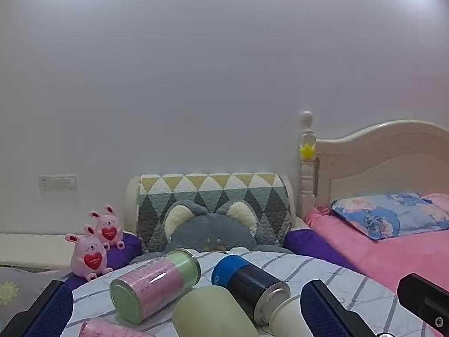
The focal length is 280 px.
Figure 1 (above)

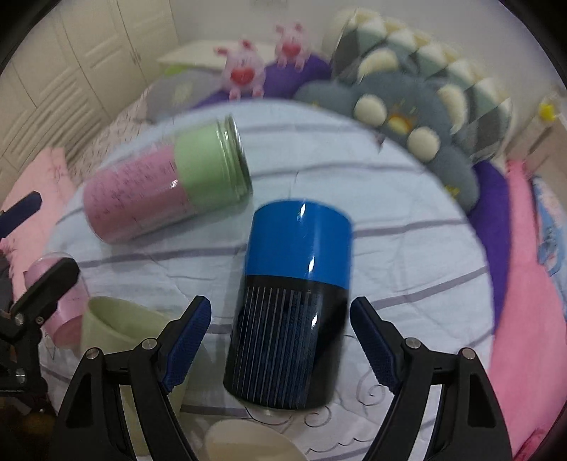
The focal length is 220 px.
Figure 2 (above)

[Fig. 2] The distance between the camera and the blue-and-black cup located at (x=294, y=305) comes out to 4 inches.
